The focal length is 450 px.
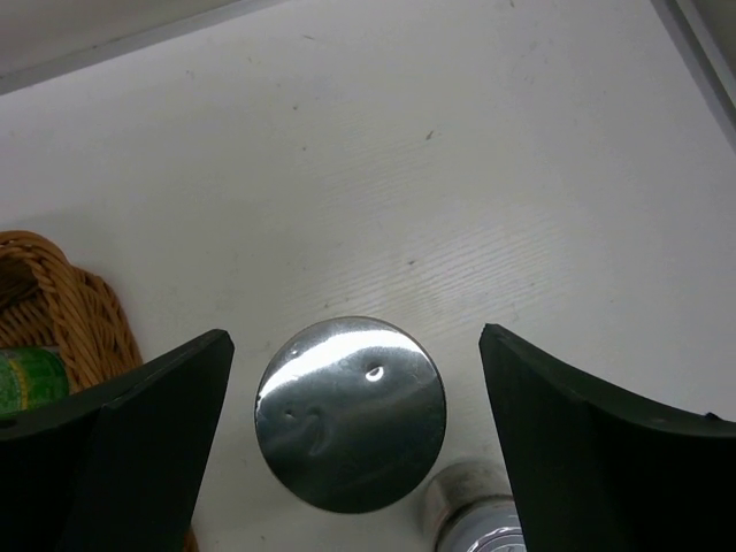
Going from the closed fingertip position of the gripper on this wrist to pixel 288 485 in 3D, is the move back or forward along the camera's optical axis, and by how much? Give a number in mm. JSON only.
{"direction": "back", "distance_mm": 19}

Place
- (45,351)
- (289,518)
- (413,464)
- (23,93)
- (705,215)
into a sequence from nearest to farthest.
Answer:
(413,464) → (45,351) → (289,518) → (705,215) → (23,93)

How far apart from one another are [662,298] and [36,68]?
0.487 m

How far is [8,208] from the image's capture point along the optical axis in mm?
311

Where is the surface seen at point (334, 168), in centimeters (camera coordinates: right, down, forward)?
(-2.5, -7.6, 30.9)

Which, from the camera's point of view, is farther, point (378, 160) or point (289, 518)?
point (378, 160)

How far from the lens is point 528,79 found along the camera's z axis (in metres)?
0.318

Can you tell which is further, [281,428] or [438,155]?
[438,155]

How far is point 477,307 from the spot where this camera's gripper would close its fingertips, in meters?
0.157

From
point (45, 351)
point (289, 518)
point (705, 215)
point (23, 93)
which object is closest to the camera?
point (45, 351)

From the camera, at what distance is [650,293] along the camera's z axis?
0.287 meters

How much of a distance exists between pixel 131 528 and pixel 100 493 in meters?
0.015

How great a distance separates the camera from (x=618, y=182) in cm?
30.2

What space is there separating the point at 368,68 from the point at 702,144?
0.776 ft

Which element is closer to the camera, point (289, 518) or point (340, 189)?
point (289, 518)

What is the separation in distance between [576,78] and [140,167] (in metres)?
0.313

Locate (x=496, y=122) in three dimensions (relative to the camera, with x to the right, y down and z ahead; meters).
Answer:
(0.088, -0.109, 0.313)

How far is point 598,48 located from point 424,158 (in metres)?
0.152

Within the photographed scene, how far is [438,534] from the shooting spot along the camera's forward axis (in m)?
0.195

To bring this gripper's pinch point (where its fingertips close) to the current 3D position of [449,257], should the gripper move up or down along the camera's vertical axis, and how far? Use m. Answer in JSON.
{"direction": "up", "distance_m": 0.034}

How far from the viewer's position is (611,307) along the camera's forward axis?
28.6cm

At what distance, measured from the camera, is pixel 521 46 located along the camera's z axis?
32.4cm

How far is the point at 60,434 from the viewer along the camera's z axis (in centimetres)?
6.9

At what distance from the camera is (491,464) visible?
10.49 inches

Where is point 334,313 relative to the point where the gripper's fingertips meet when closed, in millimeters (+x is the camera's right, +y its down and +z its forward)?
(-18, 2, 141)

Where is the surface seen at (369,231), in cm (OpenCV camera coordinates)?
(0.0, -3.2, 30.0)

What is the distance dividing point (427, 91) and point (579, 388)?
0.277 meters
